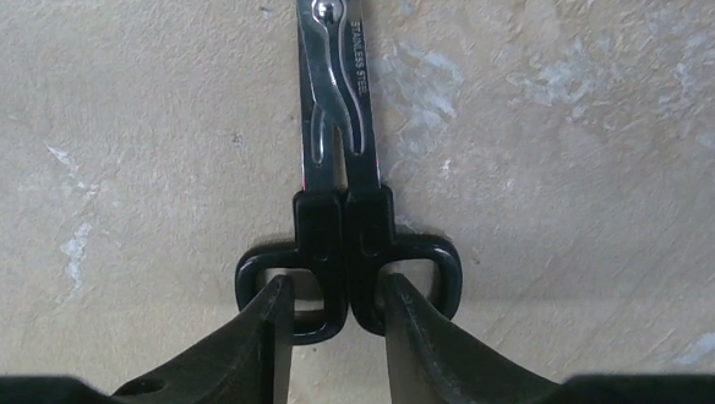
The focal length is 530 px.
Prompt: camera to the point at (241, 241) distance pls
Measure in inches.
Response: about 5.7 in

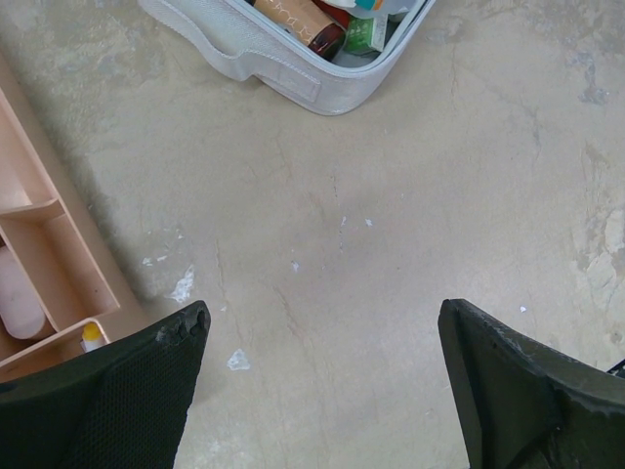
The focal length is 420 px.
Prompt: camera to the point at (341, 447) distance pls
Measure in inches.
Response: about 13.2 in

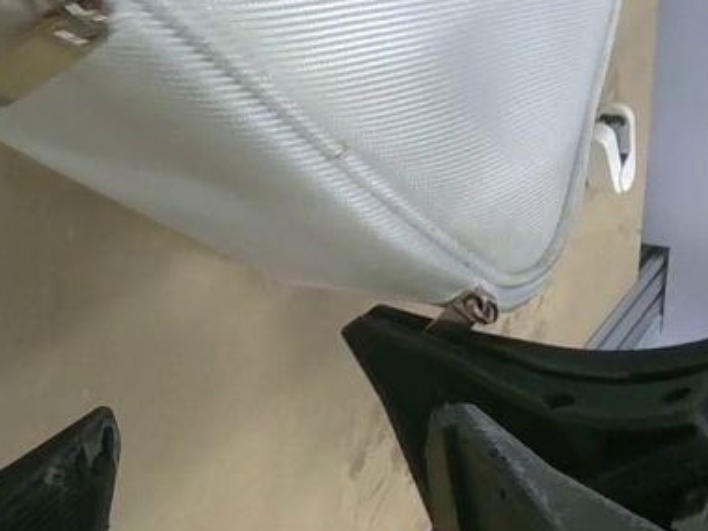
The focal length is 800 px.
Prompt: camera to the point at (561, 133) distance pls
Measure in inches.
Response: about 11.7 in

